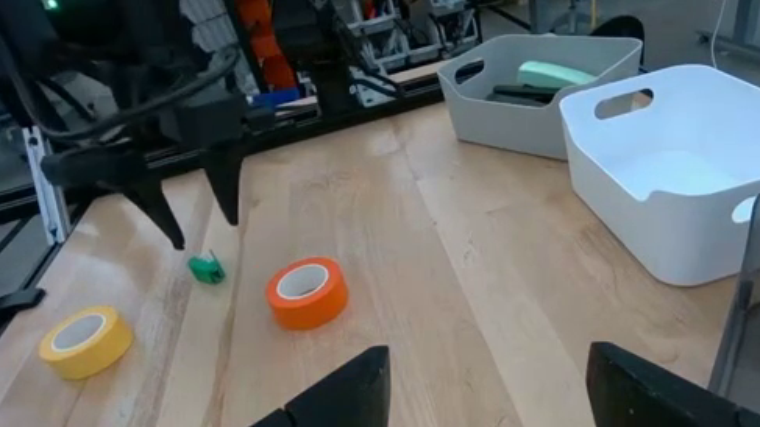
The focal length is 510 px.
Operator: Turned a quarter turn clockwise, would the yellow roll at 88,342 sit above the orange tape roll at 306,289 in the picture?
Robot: Yes
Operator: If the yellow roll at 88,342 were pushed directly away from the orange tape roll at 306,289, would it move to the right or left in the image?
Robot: Left
